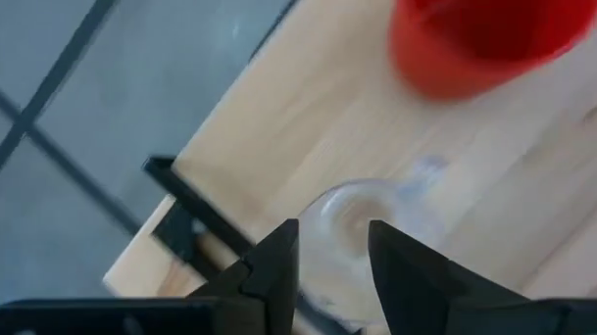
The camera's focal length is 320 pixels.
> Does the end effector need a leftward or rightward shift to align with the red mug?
right
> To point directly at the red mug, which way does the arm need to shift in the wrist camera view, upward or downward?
up
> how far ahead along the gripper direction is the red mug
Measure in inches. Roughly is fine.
6 inches
